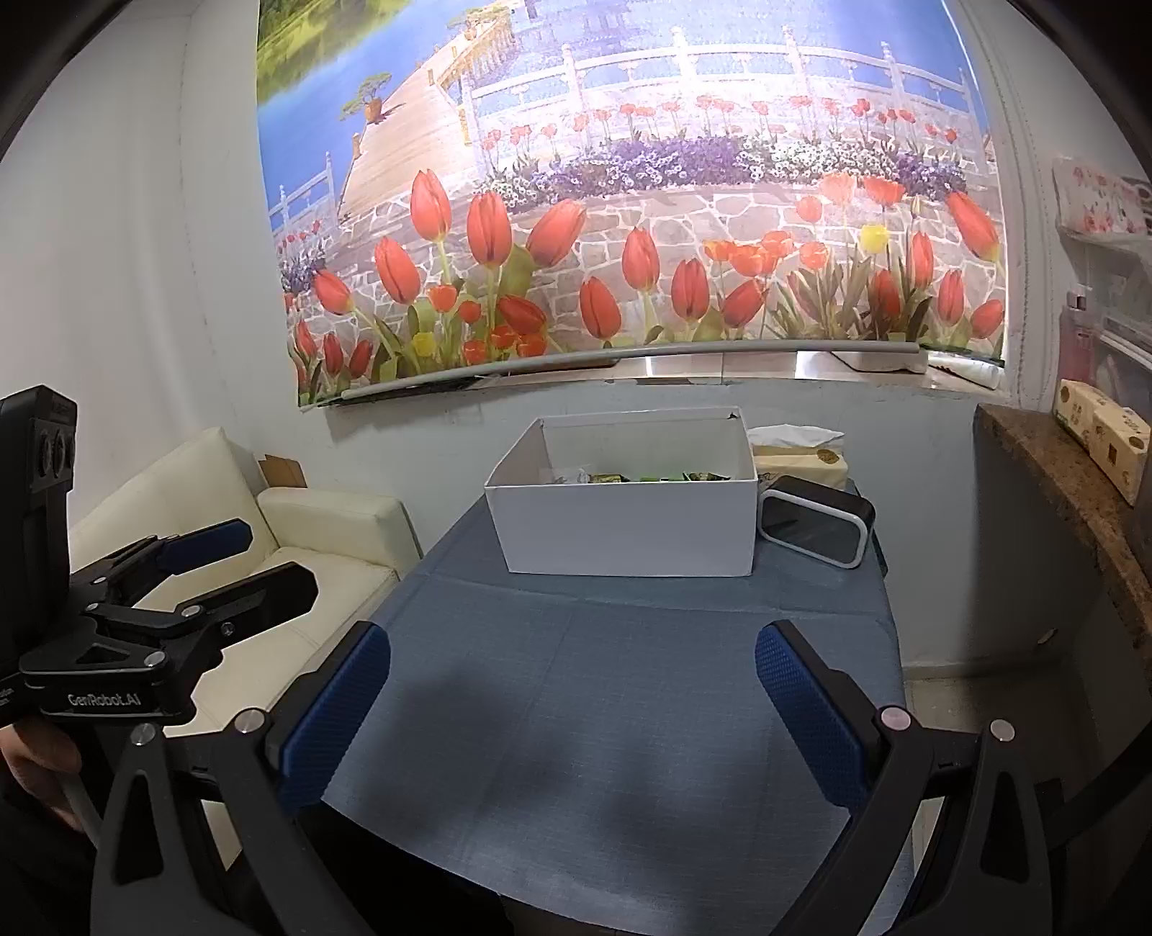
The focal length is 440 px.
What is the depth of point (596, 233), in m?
0.581
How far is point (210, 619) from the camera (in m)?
0.099
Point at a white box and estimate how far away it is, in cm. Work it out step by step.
Location: (646, 528)
Edges: (485, 492), (757, 492)
Apparent span = 757 − 485 = 272 px
True span ≈ 28.0 cm
Depth = focal length × true span / apparent span = 440 × 28.0 / 272 = 45.3 cm
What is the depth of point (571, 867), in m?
0.227
